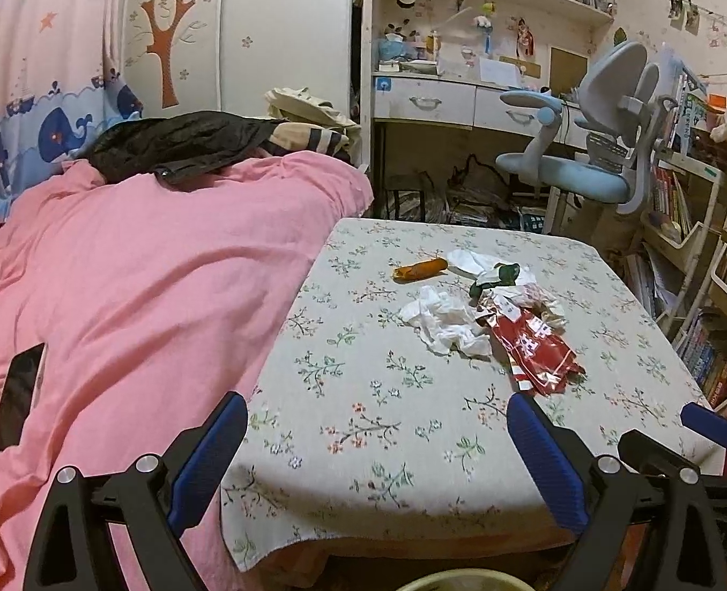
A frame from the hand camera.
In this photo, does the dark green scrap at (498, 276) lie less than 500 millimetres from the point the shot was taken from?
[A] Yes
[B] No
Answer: A
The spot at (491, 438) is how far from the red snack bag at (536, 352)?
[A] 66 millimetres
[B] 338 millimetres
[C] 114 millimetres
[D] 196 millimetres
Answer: C
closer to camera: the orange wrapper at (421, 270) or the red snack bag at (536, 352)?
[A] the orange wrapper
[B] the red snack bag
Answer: B
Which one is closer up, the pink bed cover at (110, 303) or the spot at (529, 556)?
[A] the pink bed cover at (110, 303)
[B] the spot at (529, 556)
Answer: A
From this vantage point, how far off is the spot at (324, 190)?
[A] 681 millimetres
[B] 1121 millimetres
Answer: A
